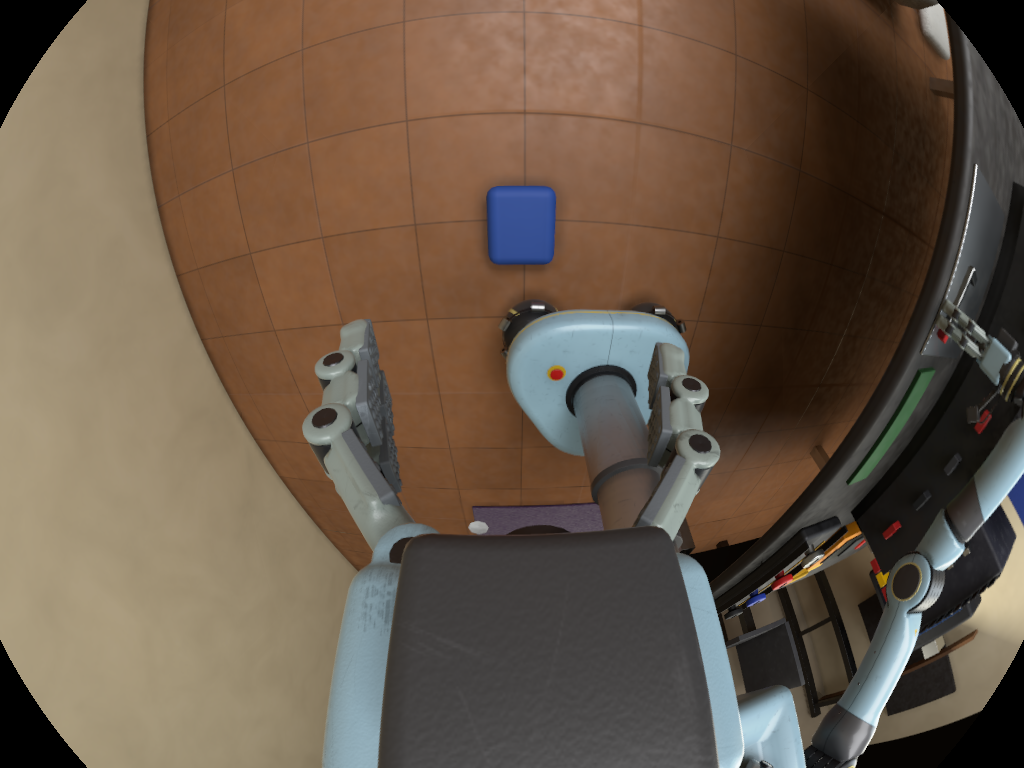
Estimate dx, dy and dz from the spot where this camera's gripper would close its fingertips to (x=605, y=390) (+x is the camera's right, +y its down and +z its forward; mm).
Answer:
(219, 26, 652)

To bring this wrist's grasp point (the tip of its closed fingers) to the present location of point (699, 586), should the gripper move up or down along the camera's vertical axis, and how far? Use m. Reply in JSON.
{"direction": "down", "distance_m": 0.045}

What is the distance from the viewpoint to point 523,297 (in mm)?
1007

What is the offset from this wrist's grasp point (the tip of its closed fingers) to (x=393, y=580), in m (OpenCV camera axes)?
(-0.022, 0.043, -0.097)

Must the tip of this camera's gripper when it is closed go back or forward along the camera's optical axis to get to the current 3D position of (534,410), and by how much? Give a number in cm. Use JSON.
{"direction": "forward", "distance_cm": 79.0}

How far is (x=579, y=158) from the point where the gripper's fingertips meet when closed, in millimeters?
854

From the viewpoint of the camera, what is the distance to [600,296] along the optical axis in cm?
100.4

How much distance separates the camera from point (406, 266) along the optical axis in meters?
0.935

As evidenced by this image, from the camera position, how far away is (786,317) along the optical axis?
1.025 m

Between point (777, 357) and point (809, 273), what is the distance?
384 mm

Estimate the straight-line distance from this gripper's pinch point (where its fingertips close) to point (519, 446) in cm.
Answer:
129.4

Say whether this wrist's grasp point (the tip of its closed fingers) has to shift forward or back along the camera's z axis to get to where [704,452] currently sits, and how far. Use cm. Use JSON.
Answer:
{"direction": "back", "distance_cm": 5.6}

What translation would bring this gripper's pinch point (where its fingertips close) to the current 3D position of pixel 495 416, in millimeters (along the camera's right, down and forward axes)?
(-65, 134, 1158)

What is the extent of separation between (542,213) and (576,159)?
18.2cm

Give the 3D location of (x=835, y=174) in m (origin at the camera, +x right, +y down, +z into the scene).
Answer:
(1.128, -0.730, 0.656)

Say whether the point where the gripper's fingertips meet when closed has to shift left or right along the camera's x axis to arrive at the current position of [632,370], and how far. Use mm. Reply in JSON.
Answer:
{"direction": "right", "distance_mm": 310}

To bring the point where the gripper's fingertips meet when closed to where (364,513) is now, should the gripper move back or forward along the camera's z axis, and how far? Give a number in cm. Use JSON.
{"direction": "back", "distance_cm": 7.9}

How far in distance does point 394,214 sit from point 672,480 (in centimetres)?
97.2

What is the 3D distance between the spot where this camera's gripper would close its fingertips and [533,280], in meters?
0.879

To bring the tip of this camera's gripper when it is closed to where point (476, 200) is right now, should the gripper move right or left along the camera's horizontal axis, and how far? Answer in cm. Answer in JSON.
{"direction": "left", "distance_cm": 9.7}
